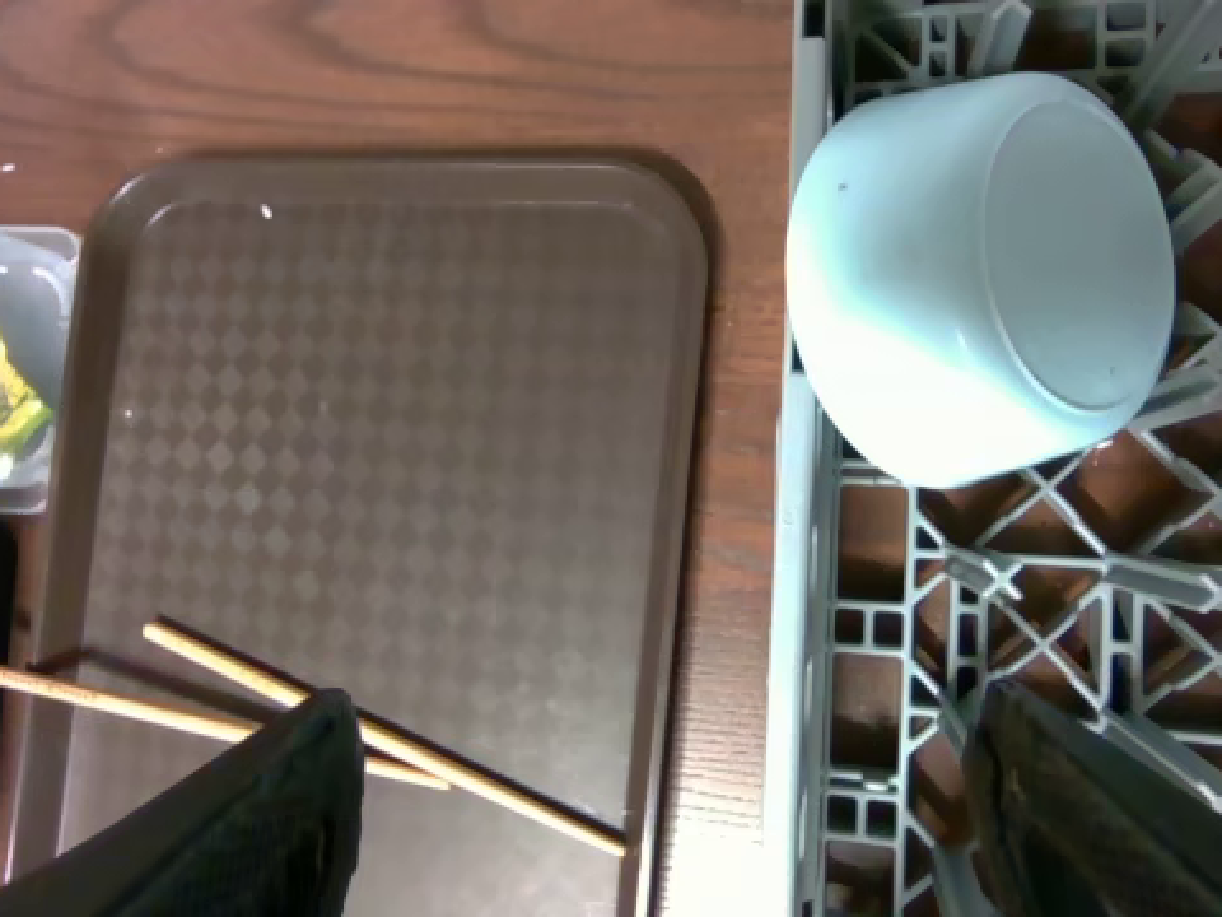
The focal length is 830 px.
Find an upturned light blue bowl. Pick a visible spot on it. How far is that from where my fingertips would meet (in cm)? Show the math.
Where the fingertips would meet: pixel (650, 758), depth ~ 9.5 cm
Upturned light blue bowl: pixel (983, 268), depth ~ 19.7 cm
Forward = object depth - fingertip depth = 19.7 - 9.5 = 10.2 cm
Right of the fingertips ~ 8.0 cm
Down from the fingertips ~ -7.9 cm
Straight-line distance = sqrt(forward**2 + right**2 + down**2) = sqrt(10.2**2 + 8.0**2 + (-7.9)**2) = 15.2 cm
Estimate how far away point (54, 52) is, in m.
0.422
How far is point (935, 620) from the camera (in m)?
0.296
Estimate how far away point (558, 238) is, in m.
0.350
